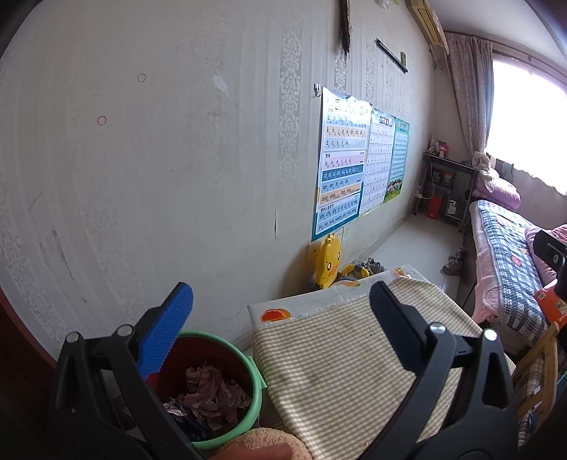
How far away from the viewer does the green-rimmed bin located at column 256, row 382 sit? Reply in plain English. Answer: The green-rimmed bin located at column 256, row 382 sits about 29.3 centimetres away.
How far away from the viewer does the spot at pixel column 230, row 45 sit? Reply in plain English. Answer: The spot at pixel column 230, row 45 sits about 37.2 centimetres away.
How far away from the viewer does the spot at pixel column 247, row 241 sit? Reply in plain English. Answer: The spot at pixel column 247, row 241 sits about 63.9 centimetres away.
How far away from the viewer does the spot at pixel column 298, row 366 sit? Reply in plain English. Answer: The spot at pixel column 298, row 366 sits about 34.8 centimetres away.
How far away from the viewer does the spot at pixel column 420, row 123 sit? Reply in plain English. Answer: The spot at pixel column 420, row 123 sits about 160.3 centimetres away.
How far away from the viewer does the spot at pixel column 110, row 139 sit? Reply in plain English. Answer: The spot at pixel column 110, row 139 sits about 29.2 centimetres away.
